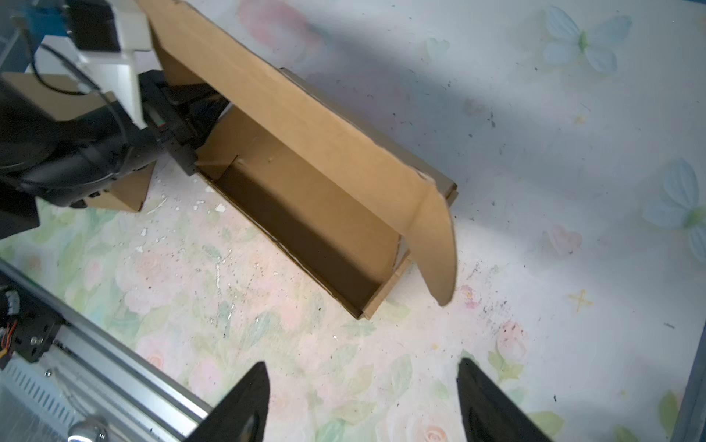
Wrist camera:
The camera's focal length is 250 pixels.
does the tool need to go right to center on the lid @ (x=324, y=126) No
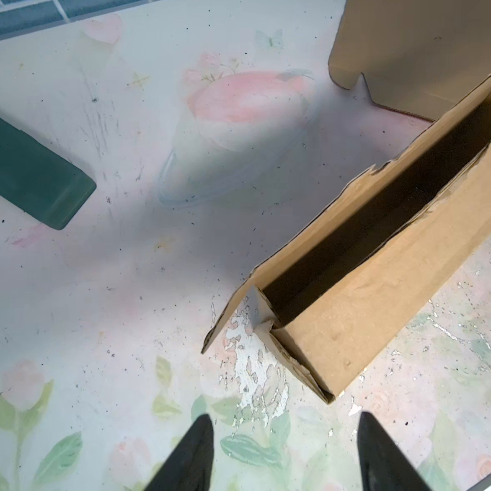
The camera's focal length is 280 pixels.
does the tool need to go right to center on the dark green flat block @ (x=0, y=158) No
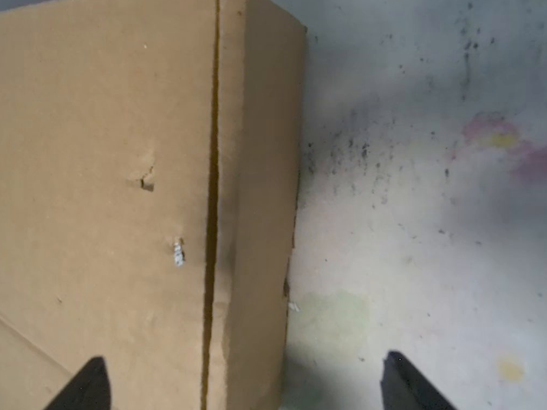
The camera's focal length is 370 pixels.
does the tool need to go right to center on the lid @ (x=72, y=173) No
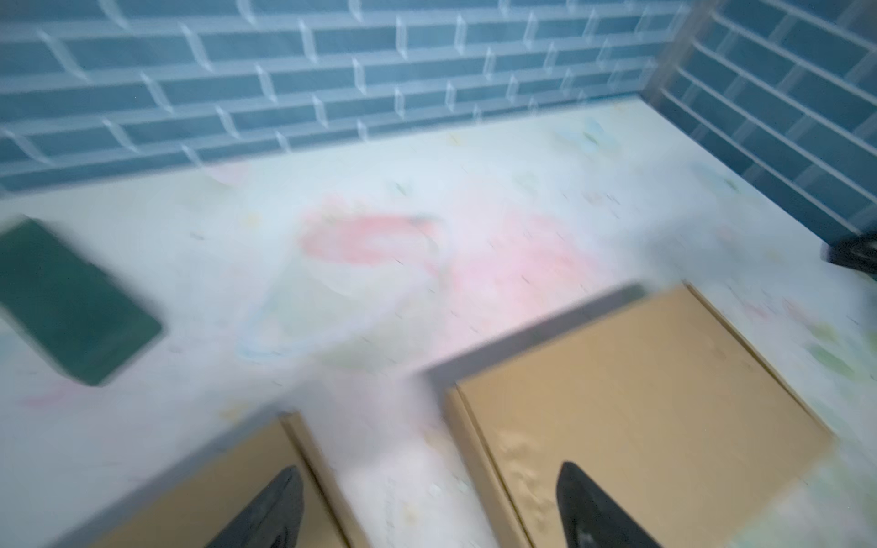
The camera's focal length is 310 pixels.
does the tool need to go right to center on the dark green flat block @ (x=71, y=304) No
